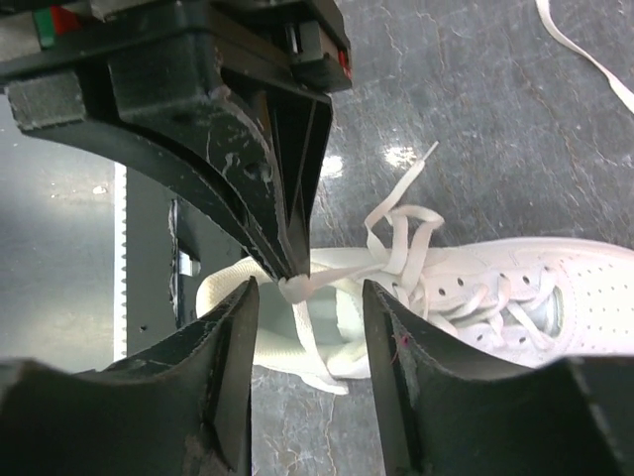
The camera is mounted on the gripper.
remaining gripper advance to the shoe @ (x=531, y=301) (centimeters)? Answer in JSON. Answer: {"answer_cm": 2.8}
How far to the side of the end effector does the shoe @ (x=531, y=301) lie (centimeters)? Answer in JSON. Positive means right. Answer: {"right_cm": 11.9}
